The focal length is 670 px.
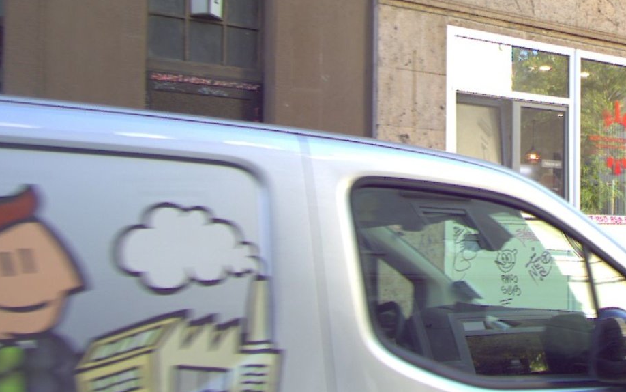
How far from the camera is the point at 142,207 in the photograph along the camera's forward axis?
4.85 ft

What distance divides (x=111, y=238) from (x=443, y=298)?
2.16m

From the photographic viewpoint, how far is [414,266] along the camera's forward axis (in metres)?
3.21

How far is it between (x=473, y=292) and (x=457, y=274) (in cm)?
12

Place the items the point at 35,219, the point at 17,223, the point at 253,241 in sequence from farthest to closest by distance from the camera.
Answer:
1. the point at 253,241
2. the point at 35,219
3. the point at 17,223

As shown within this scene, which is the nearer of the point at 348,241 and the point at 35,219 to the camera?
the point at 35,219

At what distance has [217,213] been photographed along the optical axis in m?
1.57

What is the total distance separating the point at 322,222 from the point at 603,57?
6649 millimetres

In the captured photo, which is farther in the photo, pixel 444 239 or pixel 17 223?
pixel 444 239

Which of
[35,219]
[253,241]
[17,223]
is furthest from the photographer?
[253,241]

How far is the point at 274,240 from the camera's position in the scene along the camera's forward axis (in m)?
1.53

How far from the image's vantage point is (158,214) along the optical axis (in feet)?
4.84

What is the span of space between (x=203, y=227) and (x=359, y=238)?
39 centimetres

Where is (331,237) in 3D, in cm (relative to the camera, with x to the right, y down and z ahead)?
(5, 9, 155)

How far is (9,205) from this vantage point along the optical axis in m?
1.39

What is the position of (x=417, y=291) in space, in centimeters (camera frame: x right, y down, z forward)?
(51, 46, 328)

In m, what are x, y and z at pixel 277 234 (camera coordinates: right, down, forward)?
(-0.07, 0.08, 1.55)

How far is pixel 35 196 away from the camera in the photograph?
4.04 ft

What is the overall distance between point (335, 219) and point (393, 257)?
1.65 m

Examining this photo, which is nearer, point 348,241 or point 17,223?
point 17,223

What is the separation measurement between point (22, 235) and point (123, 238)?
0.18m

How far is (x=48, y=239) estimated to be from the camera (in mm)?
1491

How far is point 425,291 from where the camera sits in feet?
10.8
